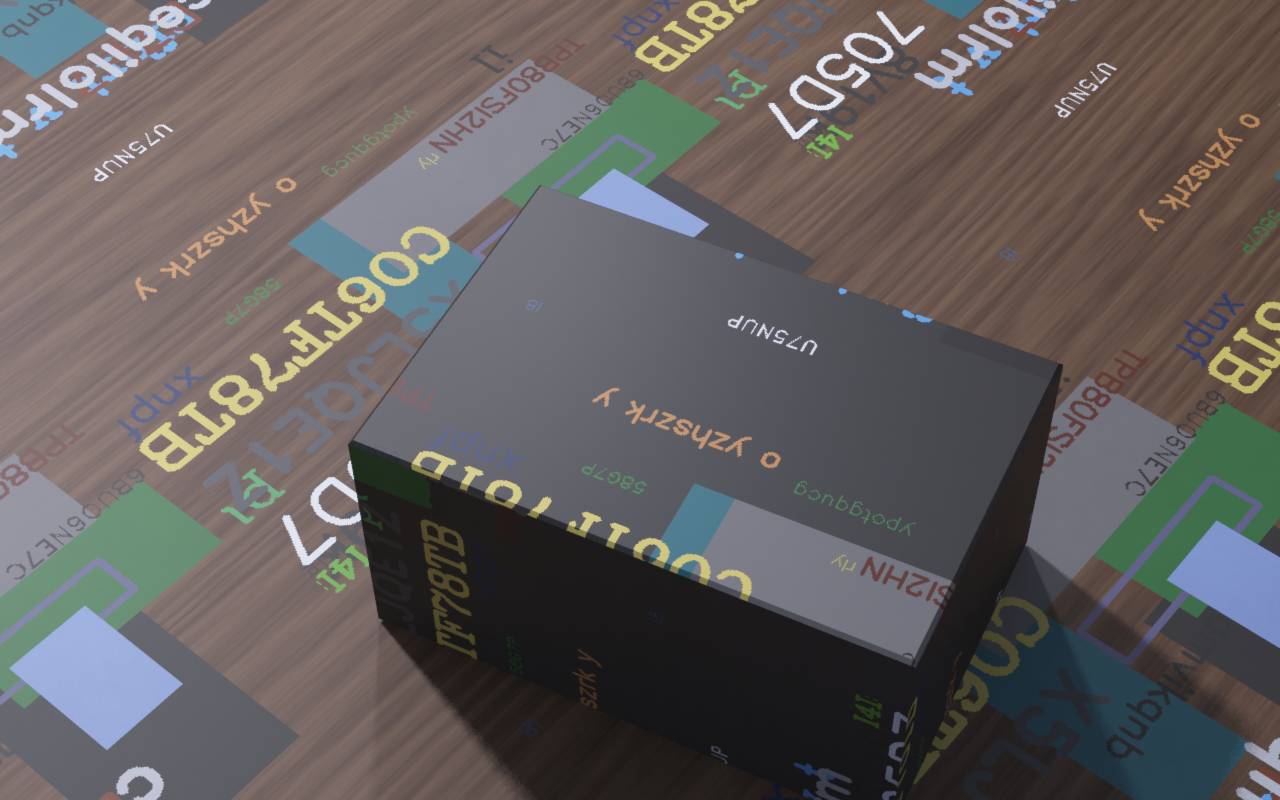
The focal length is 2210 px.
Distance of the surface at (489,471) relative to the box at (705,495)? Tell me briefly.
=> I'd say 4.1 centimeters.
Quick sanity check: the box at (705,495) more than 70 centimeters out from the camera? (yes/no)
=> No.
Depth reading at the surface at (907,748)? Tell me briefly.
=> I'd say 41.4 centimeters.
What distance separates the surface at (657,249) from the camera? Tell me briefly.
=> I'd say 45.3 centimeters.
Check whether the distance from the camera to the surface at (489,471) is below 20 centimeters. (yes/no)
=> No.
